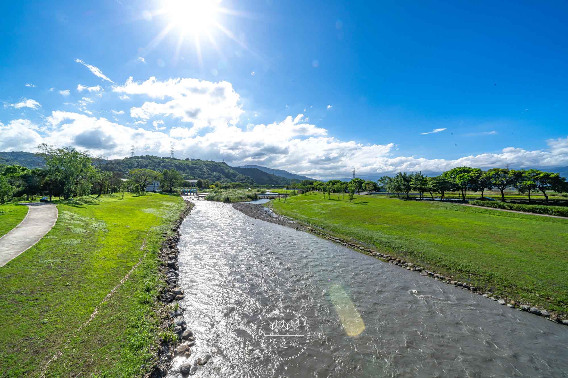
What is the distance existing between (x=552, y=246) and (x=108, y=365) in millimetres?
29267

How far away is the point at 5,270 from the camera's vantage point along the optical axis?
968 centimetres

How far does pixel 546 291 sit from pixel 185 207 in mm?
57836

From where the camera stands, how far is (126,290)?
10.0 metres

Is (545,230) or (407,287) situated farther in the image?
(545,230)

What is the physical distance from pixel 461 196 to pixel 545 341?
303 feet

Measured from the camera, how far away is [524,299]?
10.7 metres

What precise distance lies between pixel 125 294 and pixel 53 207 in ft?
89.7

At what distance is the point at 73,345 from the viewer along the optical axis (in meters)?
6.43

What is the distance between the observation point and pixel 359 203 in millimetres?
51938

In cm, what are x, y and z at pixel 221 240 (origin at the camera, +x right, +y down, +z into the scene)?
(-731, 594, 2275)

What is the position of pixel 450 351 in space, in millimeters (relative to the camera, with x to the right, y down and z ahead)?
(6715, 6549, 7891)

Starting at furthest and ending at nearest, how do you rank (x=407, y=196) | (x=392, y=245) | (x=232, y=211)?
1. (x=407, y=196)
2. (x=232, y=211)
3. (x=392, y=245)

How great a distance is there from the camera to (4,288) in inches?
337

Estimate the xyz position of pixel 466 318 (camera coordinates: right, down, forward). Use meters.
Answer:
(9.06, 6.43, 9.72)

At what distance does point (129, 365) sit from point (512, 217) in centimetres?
4473

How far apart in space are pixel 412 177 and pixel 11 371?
8166cm

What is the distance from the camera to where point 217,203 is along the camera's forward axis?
2618 inches

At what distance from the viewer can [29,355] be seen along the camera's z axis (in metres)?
5.86

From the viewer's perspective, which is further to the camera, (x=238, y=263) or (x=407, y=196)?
(x=407, y=196)

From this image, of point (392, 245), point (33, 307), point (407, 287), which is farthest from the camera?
point (392, 245)

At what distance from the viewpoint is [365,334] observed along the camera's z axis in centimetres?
869

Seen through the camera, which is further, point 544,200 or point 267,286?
point 544,200
